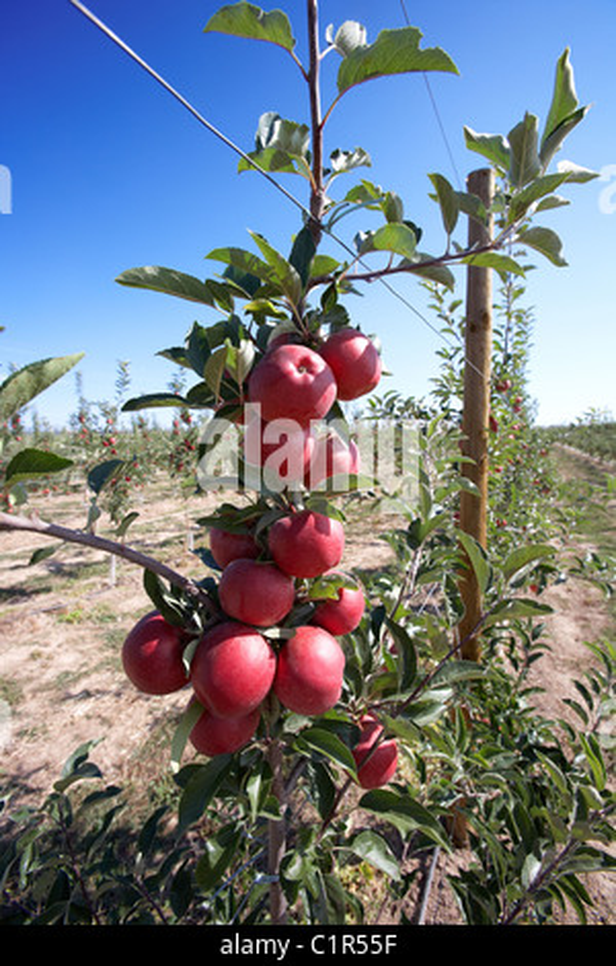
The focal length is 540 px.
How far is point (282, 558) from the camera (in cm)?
47.6
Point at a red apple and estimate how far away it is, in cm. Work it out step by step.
Pixel: (233, 669)
Edges: (224, 716), (239, 621)
Apparent span = √((239 − 224)² + (716 − 621)²) = 96 px
True span ≈ 7.8 cm
Depth = focal length × true span / apparent span = 540 × 7.8 / 96 = 43.9 cm
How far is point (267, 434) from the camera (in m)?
0.465
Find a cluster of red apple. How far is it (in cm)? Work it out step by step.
Pixel: (276, 580)
Edges: (239, 749), (329, 338)
Apparent span = √((329 − 239)² + (749 − 338)²) = 421 px
True span ≈ 36.4 cm
Depth = focal length × true span / apparent span = 540 × 36.4 / 421 = 46.7 cm
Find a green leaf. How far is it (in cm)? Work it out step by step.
Pixel: (391, 58)
Edges: (339, 68), (442, 50)
Apparent span = √((442 − 339)² + (68 − 50)²) = 105 px
True span ≈ 9.1 cm
Depth = focal length × true span / apparent span = 540 × 9.1 / 105 = 46.8 cm
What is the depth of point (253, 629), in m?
0.472
